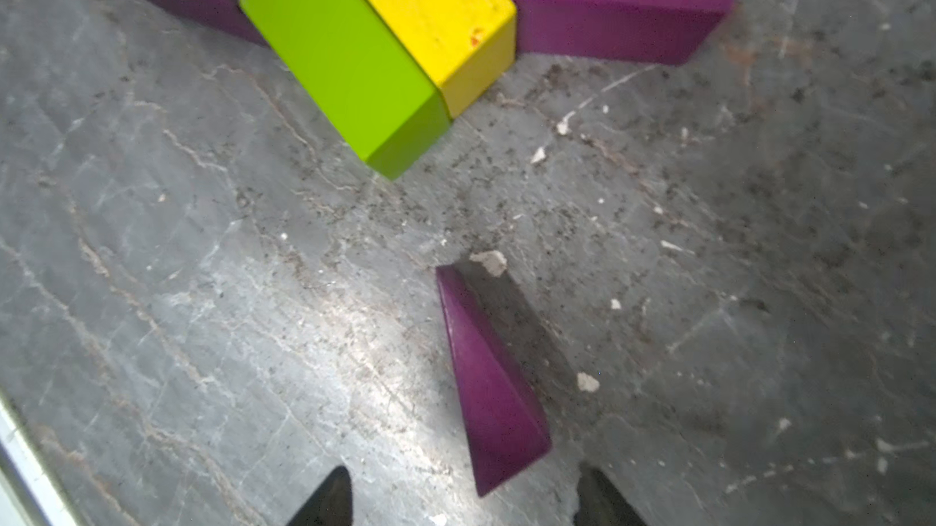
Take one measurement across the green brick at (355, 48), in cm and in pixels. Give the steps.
Physical span ≈ 2.9 cm
Opposite edges: (305, 88), (385, 25)
Span in pixels = √((385 − 305)² + (88 − 25)²) = 102 px
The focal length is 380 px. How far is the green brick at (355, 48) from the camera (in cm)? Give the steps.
Distance from the camera = focal length × physical span ÷ span in pixels = 380 × 2.9 ÷ 102 = 10.8 cm
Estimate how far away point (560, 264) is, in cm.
13.5
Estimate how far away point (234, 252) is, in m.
0.147
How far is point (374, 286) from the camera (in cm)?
14.1
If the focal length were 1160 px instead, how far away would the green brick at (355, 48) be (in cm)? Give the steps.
Distance from the camera = focal length × physical span ÷ span in pixels = 1160 × 2.9 ÷ 102 = 33.0 cm
